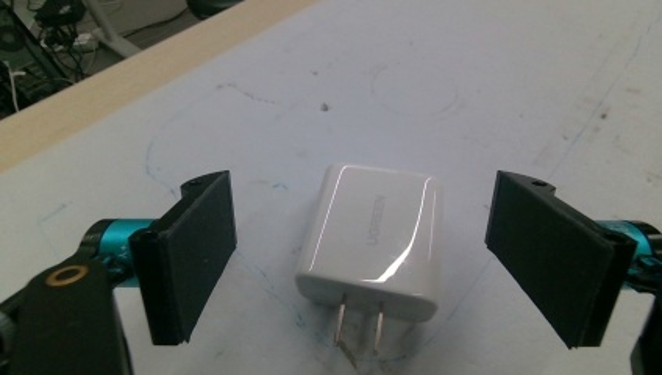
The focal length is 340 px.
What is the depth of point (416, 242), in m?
0.113
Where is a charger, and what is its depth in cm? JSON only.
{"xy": [369, 261], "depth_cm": 11.0}
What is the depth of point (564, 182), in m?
0.157
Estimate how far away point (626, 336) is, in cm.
11.8
